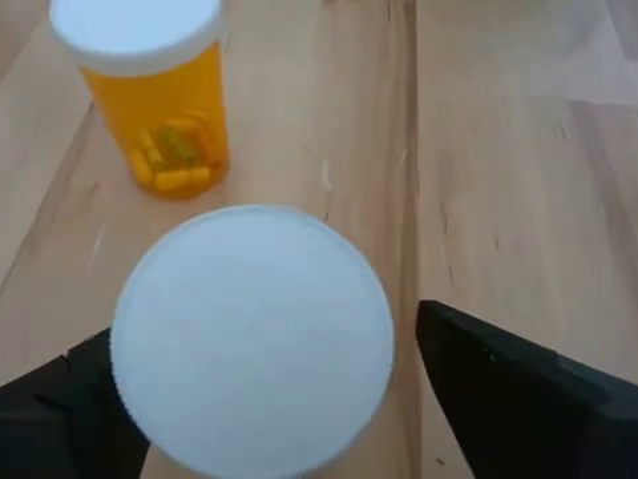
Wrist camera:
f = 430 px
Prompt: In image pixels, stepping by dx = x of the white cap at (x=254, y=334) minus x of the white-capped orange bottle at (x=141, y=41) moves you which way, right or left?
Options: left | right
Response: right

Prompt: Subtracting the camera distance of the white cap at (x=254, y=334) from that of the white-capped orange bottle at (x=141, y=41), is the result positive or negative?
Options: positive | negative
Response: positive

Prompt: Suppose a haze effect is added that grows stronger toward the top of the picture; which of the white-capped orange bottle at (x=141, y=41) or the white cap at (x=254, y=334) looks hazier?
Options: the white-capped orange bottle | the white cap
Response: the white-capped orange bottle

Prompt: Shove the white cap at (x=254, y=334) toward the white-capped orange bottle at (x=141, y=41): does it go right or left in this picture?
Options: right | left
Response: left

